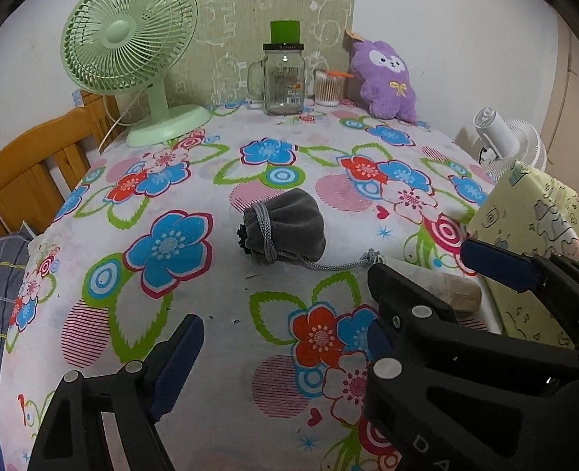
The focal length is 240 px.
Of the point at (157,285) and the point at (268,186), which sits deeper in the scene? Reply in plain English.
It's the point at (268,186).
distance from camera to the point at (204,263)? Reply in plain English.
Estimated at 178 millimetres.
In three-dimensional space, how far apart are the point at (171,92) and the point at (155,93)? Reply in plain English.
It's about 131 millimetres.
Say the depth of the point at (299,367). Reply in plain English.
Estimated at 126 millimetres.
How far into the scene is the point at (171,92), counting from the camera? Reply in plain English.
Looks like 444 millimetres.
